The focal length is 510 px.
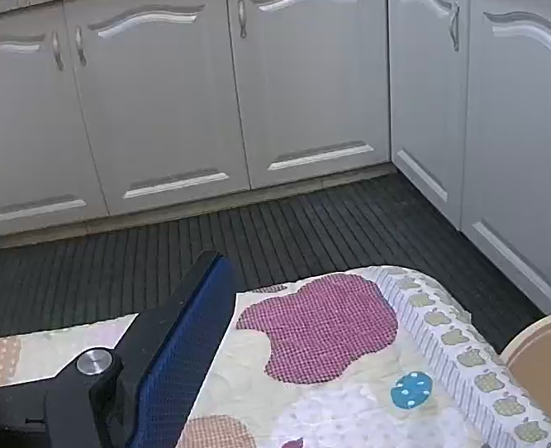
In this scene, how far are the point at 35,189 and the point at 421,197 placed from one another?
119.3 centimetres

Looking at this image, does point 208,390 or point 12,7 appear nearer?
point 208,390

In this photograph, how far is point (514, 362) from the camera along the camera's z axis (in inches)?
16.93

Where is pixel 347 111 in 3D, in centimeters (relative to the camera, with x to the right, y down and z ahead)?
(21.6, -34.2, 151.0)

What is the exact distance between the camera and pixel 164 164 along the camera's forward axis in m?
1.494

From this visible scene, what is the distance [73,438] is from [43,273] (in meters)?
1.481

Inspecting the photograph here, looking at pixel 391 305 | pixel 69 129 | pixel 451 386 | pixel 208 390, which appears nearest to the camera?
pixel 451 386

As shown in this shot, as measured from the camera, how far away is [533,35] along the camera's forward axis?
0.759 metres

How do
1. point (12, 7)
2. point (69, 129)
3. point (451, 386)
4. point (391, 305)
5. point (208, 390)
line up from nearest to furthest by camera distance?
point (451, 386) < point (208, 390) < point (391, 305) < point (12, 7) < point (69, 129)

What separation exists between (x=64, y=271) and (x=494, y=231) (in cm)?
116.3

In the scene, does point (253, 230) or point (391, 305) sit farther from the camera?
point (253, 230)

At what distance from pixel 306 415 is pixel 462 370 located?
115 millimetres

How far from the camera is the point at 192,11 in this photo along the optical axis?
1.276m

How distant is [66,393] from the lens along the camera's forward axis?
8.2 centimetres

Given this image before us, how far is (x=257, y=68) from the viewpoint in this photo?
1.391m

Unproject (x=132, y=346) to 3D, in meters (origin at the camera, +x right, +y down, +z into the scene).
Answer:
(-0.028, 0.024, 0.095)

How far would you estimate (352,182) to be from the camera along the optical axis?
5.351 feet

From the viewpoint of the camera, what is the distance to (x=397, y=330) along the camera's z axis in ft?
1.291

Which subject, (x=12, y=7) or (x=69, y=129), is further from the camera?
(x=69, y=129)

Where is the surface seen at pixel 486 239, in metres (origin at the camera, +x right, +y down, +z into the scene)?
(0.484, 0.044, 1.109)

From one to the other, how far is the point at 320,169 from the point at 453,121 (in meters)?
0.534

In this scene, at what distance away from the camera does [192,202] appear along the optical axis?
1572mm

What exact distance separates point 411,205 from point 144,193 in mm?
804
